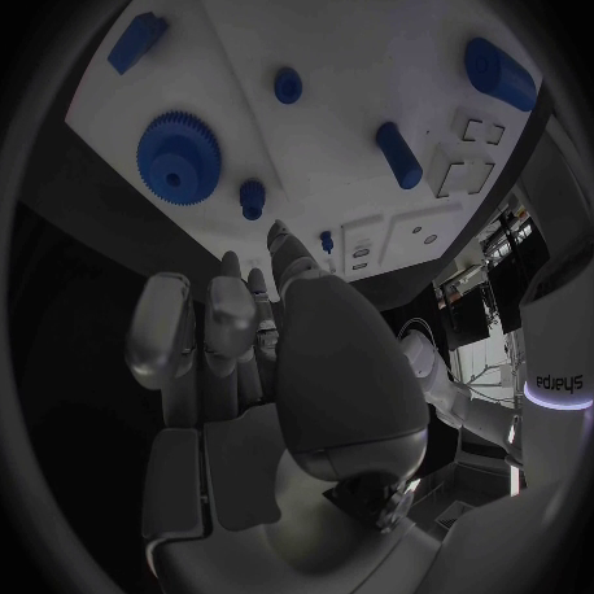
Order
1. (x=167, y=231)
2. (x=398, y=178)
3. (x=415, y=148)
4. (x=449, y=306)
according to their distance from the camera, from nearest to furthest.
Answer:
(x=398, y=178), (x=415, y=148), (x=167, y=231), (x=449, y=306)

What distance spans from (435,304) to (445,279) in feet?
0.66

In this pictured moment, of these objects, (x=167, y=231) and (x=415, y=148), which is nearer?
(x=415, y=148)

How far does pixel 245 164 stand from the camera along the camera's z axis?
0.11 m

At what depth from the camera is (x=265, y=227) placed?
179 mm

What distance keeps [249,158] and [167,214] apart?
93mm

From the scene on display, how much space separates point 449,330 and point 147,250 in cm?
192.7

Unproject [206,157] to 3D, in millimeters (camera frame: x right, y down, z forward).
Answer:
(-59, -74, 92)

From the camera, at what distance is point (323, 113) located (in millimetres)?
80

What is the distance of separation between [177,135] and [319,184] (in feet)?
0.35

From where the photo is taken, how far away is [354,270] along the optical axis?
0.28 m

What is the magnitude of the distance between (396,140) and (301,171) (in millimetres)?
68

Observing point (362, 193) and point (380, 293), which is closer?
point (362, 193)

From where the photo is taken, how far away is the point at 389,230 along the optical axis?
20.4cm

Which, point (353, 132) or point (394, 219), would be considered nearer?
point (353, 132)

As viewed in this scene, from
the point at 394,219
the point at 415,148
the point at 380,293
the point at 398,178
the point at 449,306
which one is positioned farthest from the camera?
the point at 449,306

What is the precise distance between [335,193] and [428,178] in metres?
0.10

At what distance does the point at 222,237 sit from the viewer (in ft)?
0.59

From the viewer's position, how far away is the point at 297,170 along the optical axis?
0.376ft

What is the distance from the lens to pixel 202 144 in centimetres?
8.4

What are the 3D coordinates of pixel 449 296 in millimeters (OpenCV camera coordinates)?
(1356, -7, 1205)

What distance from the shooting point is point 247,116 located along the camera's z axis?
84 mm

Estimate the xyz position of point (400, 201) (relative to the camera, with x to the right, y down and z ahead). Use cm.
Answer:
(11.5, -8.5, 16.4)
